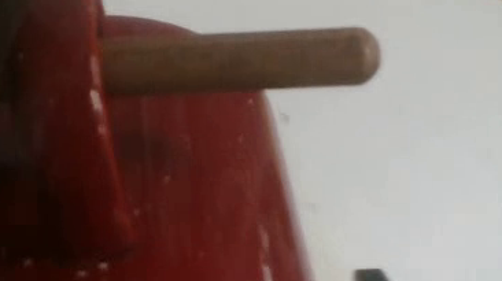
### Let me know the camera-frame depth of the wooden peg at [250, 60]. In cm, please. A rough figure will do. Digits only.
13

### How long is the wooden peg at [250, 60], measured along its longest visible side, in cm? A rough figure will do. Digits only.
4

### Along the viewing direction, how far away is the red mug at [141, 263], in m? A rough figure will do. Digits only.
0.13

